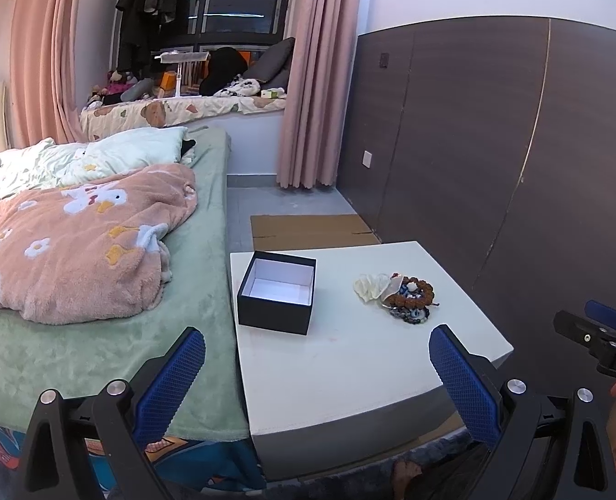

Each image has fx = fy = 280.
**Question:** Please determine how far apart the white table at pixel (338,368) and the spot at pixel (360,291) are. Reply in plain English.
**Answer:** Measured in 3D, the distance from the white table at pixel (338,368) to the spot at pixel (360,291) is 17.3 cm.

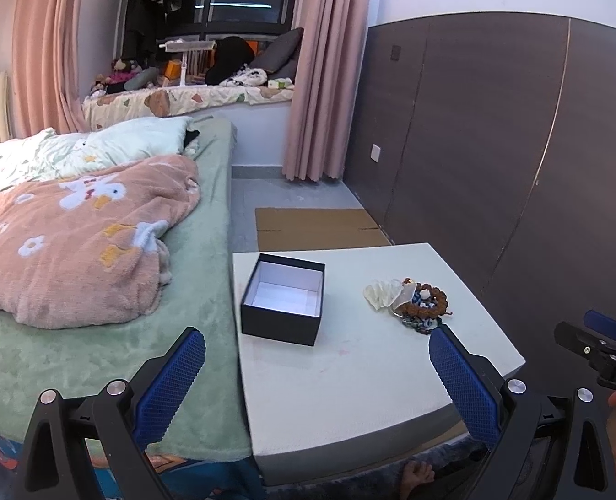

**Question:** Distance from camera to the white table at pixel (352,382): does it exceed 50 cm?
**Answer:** No

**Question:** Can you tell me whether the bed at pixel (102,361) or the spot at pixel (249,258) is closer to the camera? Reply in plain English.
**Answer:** Weighing the bed at pixel (102,361) against the spot at pixel (249,258) for camera distance, the nearer is the bed at pixel (102,361).

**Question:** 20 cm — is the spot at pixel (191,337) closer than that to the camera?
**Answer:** Yes

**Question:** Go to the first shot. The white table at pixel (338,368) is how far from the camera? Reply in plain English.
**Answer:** The camera sees the white table at pixel (338,368) at a depth of 36.2 cm.

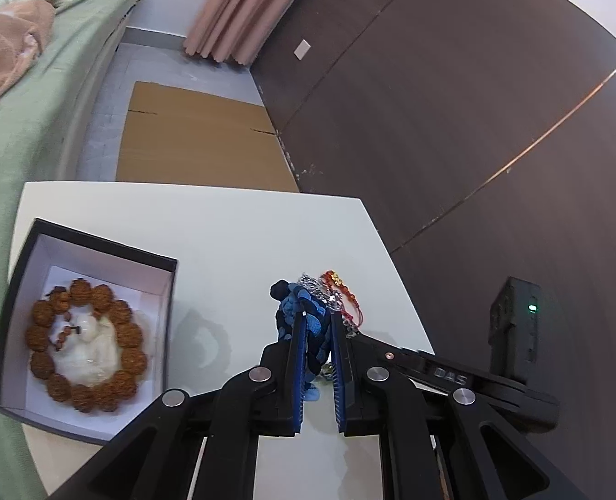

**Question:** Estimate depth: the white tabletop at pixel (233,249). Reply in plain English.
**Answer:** The camera is separated from the white tabletop at pixel (233,249) by 26.4 cm.

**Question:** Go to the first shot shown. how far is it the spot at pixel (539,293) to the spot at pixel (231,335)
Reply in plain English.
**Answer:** distance from the spot at pixel (539,293) to the spot at pixel (231,335) is roughly 81.8 cm

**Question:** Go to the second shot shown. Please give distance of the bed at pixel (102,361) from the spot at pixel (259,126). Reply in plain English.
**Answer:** Straight-line distance, the bed at pixel (102,361) to the spot at pixel (259,126): 178.6 cm.

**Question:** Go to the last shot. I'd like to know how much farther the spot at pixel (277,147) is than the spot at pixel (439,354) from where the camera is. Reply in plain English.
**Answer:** With the spot at pixel (439,354) set to zero depth, the spot at pixel (277,147) sits at 51.5 cm.

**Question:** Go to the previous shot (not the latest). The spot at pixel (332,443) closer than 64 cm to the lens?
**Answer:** Yes

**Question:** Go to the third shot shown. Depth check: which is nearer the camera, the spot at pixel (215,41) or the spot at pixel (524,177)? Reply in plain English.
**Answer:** Weighing the spot at pixel (215,41) against the spot at pixel (524,177) for camera distance, the nearer is the spot at pixel (524,177).

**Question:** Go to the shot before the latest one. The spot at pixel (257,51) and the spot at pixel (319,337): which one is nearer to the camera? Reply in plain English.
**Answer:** Looking at the spot at pixel (257,51) and the spot at pixel (319,337), what sits nearer the lens is the spot at pixel (319,337).

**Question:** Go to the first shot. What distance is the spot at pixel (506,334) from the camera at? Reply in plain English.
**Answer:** The distance between the lens and the spot at pixel (506,334) is 72.3 cm.

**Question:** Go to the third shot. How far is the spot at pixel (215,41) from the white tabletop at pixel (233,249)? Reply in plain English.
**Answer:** From the spot at pixel (215,41) to the white tabletop at pixel (233,249) it is 148.3 cm.

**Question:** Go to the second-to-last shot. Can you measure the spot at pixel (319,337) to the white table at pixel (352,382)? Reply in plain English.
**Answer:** The white table at pixel (352,382) lies at a distance from the spot at pixel (319,337) of about 8.5 cm.

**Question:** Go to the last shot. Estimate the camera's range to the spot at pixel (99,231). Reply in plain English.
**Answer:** The range from the camera to the spot at pixel (99,231) is 18.9 cm.

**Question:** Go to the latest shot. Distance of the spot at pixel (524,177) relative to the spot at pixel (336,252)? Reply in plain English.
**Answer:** distance from the spot at pixel (336,252) to the spot at pixel (524,177) is roughly 53.1 cm

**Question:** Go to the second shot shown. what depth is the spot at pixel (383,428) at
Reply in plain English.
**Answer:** From where the picture was taken, the spot at pixel (383,428) is about 28.2 cm away.

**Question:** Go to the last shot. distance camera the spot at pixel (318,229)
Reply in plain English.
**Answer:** Along the camera's viewing axis, the spot at pixel (318,229) is 34.6 cm out.

